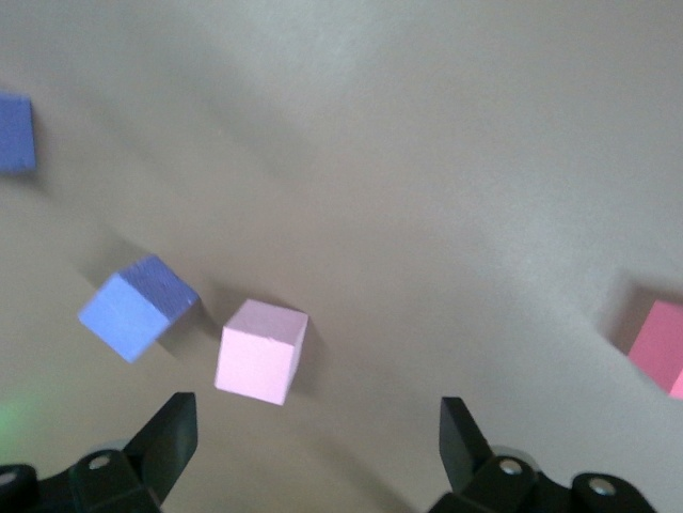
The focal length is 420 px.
Operator: To get the purple block seen at x=17, y=152 out of the picture by the longest sideways route, do I slide it right or left?
Robot: right
Operator: If sunlight bounced off a mirror at the pink block seen at x=261, y=341 and landed on the purple block seen at x=17, y=152, which way in the frame would the reflected light travel, left or right?
Robot: left
Operator: If the robot collected items in top-down order as shown in the photo, which of the purple block seen at x=17, y=152 or the pink block seen at x=261, y=341 would be collected later?
Robot: the pink block
